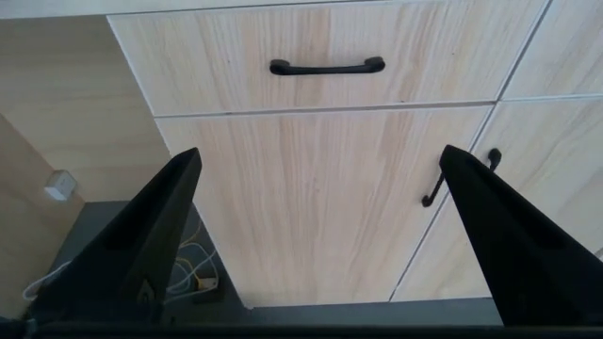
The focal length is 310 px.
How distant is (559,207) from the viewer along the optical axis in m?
0.618

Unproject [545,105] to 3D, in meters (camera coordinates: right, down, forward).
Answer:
(0.307, -0.081, 0.391)

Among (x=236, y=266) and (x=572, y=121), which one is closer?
(x=572, y=121)

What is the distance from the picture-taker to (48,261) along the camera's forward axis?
1204mm

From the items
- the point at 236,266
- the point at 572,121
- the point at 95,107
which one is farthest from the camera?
the point at 95,107

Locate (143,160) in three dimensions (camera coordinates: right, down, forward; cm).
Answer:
(-62.9, -3.7, 122.5)

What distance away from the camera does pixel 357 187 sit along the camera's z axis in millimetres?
501

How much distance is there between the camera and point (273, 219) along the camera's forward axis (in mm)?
569

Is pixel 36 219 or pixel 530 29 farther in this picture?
pixel 36 219

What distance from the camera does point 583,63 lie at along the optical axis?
34.5 cm

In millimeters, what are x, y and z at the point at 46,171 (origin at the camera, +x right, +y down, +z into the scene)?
(-999, 7, 1201)

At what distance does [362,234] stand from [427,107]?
0.336 m

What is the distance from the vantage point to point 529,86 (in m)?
0.362

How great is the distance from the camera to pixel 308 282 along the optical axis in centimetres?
84.0

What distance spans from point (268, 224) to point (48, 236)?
1135 millimetres

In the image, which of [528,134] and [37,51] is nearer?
[528,134]

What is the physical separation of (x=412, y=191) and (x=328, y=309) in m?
0.610

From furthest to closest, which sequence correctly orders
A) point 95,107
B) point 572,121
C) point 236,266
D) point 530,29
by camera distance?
point 95,107 > point 236,266 > point 572,121 > point 530,29

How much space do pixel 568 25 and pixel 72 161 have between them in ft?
4.819

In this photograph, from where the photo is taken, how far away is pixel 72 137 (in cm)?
110.8

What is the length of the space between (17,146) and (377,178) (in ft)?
4.161

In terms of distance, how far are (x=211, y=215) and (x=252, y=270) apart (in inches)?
10.93

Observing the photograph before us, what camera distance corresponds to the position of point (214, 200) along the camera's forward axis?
0.509 metres
